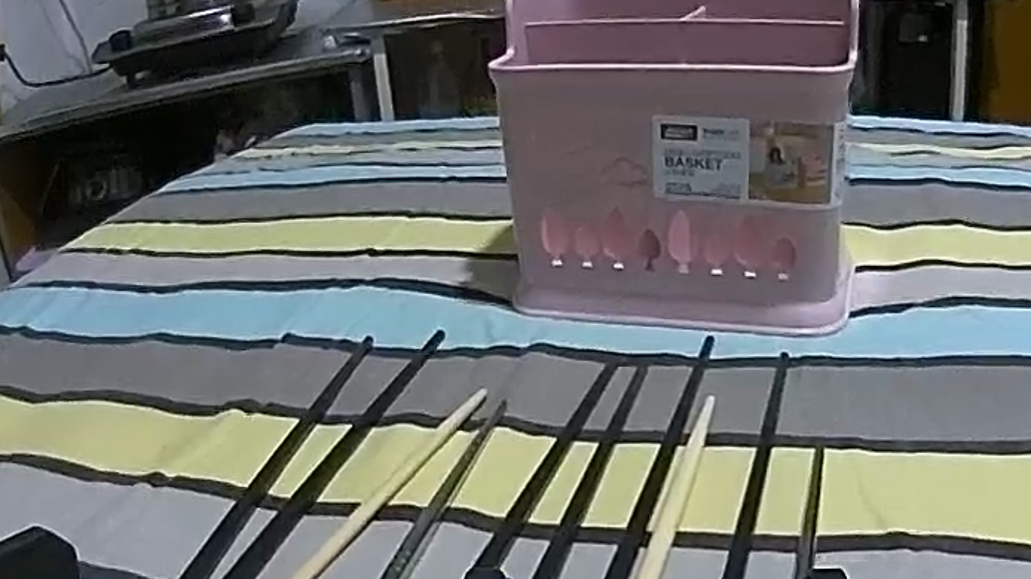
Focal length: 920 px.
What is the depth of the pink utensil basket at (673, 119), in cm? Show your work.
True size ≈ 13.9 cm
Opposite edges: (503, 145), (843, 153)
Size in the image = √((843 − 503)² + (153 − 145)²) = 340 px
Depth = focal length × true size / size in the image = 920 × 13.9 / 340 = 37.6 cm
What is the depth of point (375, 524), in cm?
27.5
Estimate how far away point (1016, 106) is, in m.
1.67
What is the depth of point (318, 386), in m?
0.35
